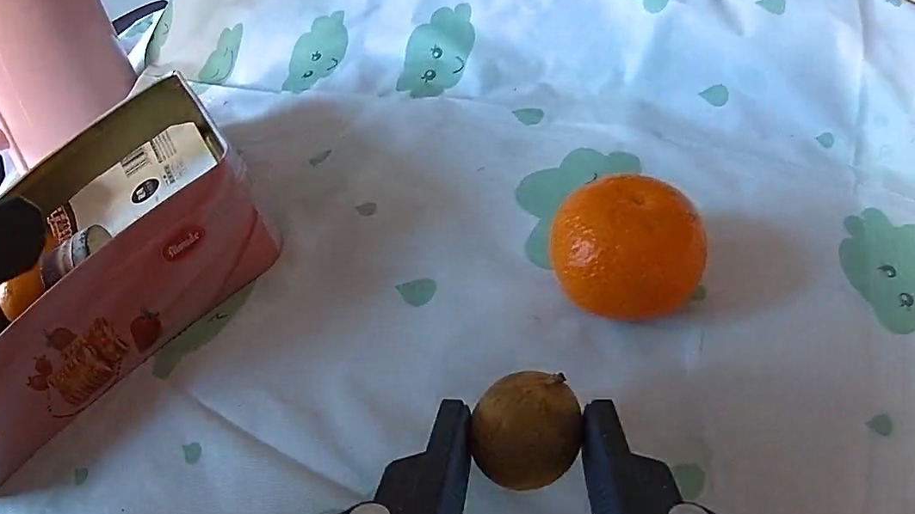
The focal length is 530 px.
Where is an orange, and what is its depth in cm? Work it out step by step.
Position in the image: (627, 241)
Opposite edges: (550, 247), (707, 247)
Size in pixels = 707 − 550 = 157 px
Physical size ≈ 4.5 cm
Depth = focal length × physical size ÷ size in pixels = 530 × 4.5 ÷ 157 = 15.2 cm
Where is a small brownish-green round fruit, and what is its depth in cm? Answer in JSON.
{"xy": [527, 419], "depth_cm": 10.8}
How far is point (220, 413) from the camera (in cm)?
14.5
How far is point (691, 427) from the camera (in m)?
0.13
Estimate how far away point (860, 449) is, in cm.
11.9
